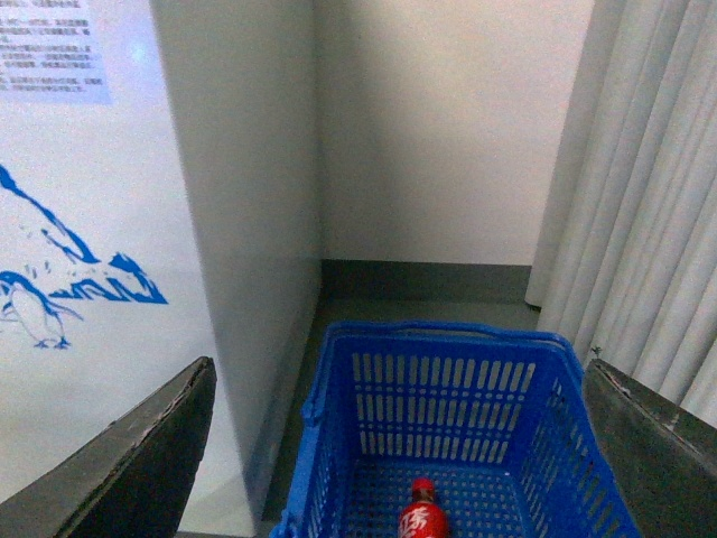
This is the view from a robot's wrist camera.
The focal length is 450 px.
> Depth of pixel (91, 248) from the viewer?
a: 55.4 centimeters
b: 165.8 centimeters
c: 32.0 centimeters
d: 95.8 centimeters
c
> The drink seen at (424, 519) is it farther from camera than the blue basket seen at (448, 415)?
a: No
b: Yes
a
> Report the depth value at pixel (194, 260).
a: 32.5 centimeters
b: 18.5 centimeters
a
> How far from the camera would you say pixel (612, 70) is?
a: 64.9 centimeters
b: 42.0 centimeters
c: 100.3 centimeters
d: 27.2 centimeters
a
